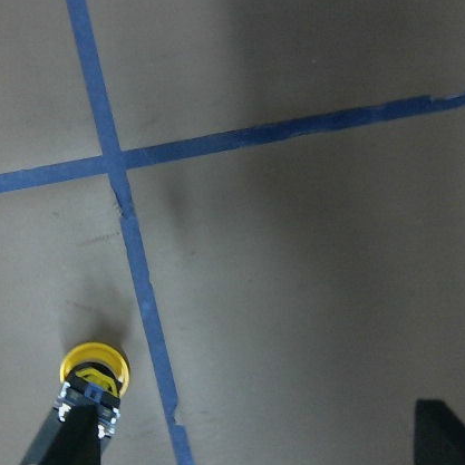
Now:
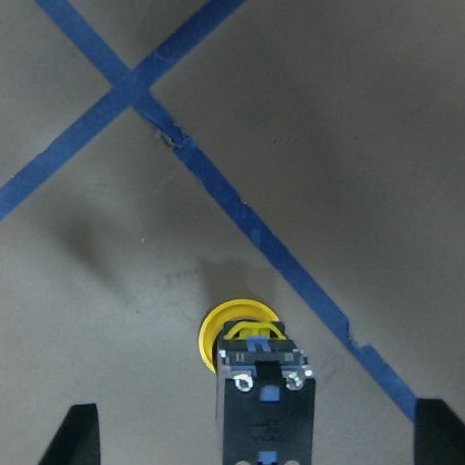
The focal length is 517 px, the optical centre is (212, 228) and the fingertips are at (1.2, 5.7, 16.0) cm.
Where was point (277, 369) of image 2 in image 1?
[93, 417]
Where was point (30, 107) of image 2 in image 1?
[37, 135]
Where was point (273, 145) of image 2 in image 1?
[190, 255]
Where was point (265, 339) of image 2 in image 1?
[102, 390]
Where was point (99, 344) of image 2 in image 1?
out of view
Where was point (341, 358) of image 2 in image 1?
[159, 425]
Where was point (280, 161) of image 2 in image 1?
[189, 268]
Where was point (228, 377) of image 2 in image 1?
[55, 406]
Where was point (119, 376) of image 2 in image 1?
out of view
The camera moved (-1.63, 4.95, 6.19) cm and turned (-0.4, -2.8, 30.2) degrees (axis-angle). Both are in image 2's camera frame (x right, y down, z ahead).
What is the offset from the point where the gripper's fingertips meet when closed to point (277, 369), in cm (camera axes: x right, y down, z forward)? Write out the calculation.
Same point in image 1: (93, 417)
Lens distortion: small
With the camera's turn undone = (93, 417) rotated by (0.4, 2.8, -30.2) degrees = (227, 440)
Shift in y = 440 − 369 = 71 px
Pixels from centre = 440 − 228 = 212 px
Depth = (focal length × move down − pixels from centre × move ahead) / shift = (517 × 4.95 − 212 × 6.19) / 71 = (2559.15 − 1312.28) / 71 = 1246.87 / 71 = 17.6 cm
Right of the camera = (x − centre x) × depth / focal length = (277 − 212) × 17.6 / 517 = 2.2 cm
Down from the camera = (y − centre y) × depth / focal length = (369 − 228) × 17.6 / 517 = 4.8 cm
Offset = (right, down, depth) − fingertips = (2.2, 4.8, 17.6) − (1.2, 5.7, 16.0) = (1.0, -0.9, 1.6) cm
Is that point where the fingertips would close? no
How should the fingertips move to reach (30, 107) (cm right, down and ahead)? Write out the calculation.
Same point in image 1: (37, 135)
Lens distortion: small
With the camera's turn undone = (37, 135) rotated by (0.4, 2.8, -30.2) degrees = (40, 226)
Shift in y = 226 − 107 = 119 px
Pixels from centre = 226 − 228 = -2 px
Depth = (focal length × move down − pixels from centre × move ahead) / shift = (517 × 4.95 − (-2) × 6.19) / 119 = (2559.15 − (-12.38)) / 119 = 2571.53 / 119 = 21.6 cm
Right of the camera = (x − centre x) × depth / focal length = (30 − 212) × 21.6 / 517 = -7.6 cm
Down from the camera = (y − centre y) × depth / focal length = (107 − 228) × 21.6 / 517 = -5.1 cm
Offset = (right, down, depth) − fingertips = (-7.6, -5.1, 21.6) − (1.2, 5.7, 16.0) = (-8.8, -10.8, 5.6) cm
Is that point where the fingertips would close? no
